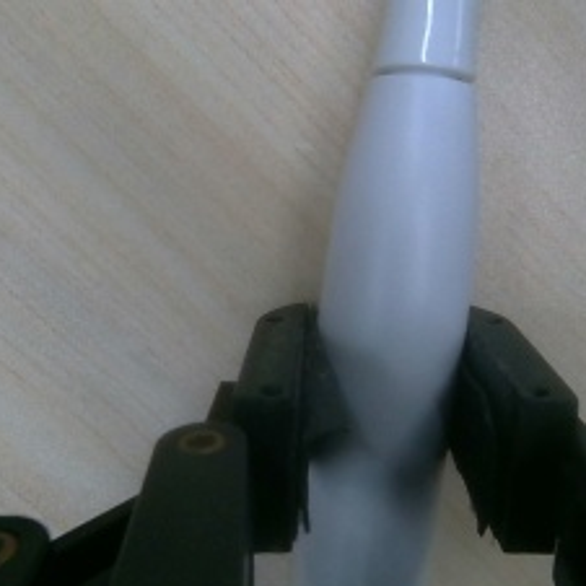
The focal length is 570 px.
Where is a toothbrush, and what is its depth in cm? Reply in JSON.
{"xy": [398, 278], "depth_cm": 8.0}
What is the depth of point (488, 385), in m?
0.08
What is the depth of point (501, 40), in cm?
9.9
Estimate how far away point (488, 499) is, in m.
0.08
